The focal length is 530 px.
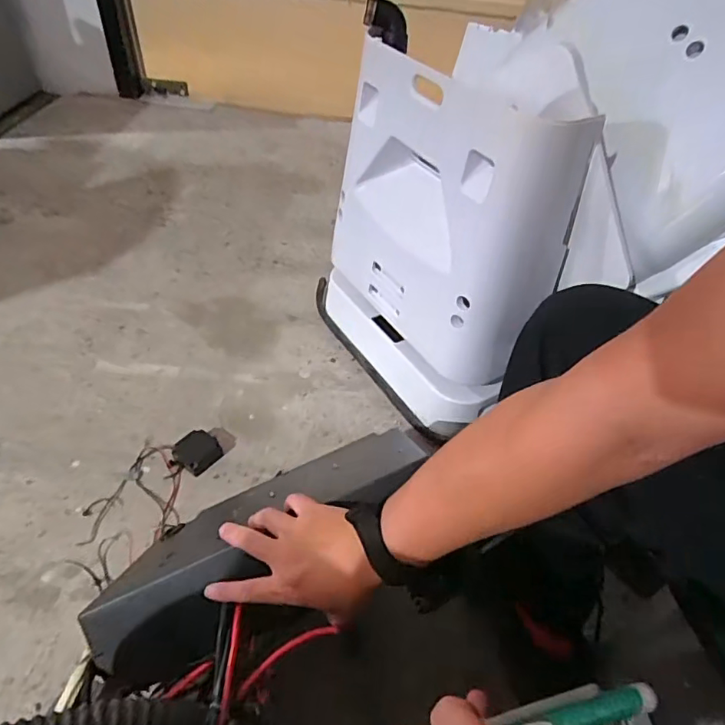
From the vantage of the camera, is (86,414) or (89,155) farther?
(89,155)

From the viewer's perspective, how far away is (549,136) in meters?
0.59

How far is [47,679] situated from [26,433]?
1.370 feet

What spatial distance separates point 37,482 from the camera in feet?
2.86

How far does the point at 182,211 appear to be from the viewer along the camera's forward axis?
1.53 m

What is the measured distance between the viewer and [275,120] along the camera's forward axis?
2074 millimetres

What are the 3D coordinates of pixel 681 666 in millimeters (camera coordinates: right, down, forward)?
(422, 400, 686)

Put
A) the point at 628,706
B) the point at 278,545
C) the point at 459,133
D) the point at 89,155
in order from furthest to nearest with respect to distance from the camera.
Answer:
1. the point at 89,155
2. the point at 459,133
3. the point at 278,545
4. the point at 628,706

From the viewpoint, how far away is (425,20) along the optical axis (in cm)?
205.2

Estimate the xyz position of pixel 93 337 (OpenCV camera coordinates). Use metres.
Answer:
(-0.542, -0.052, 1.117)

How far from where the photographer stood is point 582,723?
249 mm

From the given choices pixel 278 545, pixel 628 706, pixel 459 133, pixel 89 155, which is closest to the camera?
pixel 628 706

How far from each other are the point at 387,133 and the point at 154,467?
2.121 ft

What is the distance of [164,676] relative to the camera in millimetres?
495

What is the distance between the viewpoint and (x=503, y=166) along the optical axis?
0.65 meters

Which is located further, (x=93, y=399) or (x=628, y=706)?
(x=93, y=399)

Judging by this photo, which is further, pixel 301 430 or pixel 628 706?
pixel 301 430

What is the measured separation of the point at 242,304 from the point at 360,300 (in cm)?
33.4

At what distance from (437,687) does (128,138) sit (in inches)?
71.47

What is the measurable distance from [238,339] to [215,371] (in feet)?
0.33

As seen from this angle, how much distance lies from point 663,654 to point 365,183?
816 millimetres

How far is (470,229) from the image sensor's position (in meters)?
0.70

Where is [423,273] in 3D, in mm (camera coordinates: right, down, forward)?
(94, -137, 800)
